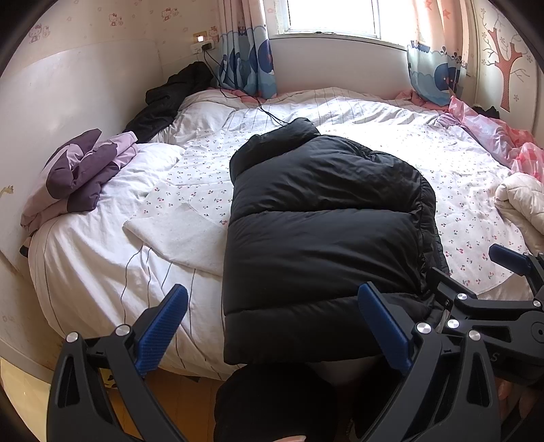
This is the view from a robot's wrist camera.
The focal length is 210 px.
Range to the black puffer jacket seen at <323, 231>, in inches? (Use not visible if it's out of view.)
approx. 7.9 inches
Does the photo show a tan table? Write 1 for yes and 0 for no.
0
